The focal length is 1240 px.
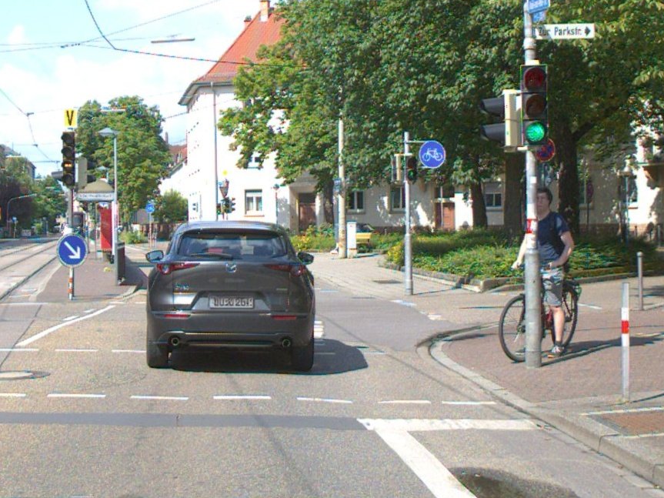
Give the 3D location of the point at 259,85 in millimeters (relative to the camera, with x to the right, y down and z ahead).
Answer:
(-4214, -9112, 72290)

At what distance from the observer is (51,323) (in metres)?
18.6

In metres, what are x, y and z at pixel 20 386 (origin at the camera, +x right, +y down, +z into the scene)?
(-2.86, 1.21, 11.26)

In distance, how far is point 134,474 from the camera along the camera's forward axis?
24.6 feet

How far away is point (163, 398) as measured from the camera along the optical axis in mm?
10649

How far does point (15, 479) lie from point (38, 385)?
4234 millimetres

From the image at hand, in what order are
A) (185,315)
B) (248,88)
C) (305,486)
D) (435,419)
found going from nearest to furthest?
(305,486) < (435,419) < (185,315) < (248,88)

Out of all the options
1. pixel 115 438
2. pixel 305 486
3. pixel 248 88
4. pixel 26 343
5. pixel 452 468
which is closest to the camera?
pixel 305 486

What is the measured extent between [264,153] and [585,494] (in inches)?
2699

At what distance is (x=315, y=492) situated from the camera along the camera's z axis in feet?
23.6

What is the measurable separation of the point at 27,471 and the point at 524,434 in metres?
3.87

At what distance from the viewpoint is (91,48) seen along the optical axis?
25.3 meters

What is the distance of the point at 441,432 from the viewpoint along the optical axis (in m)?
9.46

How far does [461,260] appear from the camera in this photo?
31722 millimetres

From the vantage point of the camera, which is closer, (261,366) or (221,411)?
(221,411)

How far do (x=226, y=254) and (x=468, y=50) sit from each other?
19772 millimetres

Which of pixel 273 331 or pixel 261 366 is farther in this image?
pixel 261 366

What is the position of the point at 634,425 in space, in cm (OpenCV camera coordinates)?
(221, 123, 938)

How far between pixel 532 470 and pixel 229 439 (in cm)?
215

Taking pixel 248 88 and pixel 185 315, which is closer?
pixel 185 315

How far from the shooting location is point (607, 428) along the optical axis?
909 centimetres

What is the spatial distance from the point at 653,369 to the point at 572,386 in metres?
1.07

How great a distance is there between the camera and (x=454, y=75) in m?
31.9
